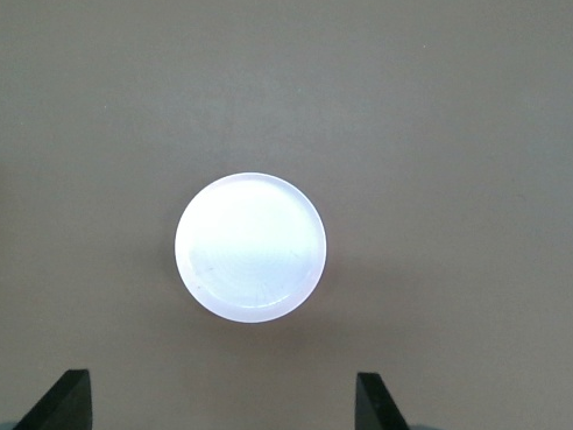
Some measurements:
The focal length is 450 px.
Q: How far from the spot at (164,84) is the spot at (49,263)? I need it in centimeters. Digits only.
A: 27.4
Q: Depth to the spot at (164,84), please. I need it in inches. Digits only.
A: 21.7
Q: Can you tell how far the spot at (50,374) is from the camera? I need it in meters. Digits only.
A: 0.572
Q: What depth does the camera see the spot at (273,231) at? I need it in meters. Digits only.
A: 0.566
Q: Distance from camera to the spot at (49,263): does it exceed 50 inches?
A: no
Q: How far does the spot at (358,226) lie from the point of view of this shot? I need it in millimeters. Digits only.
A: 575
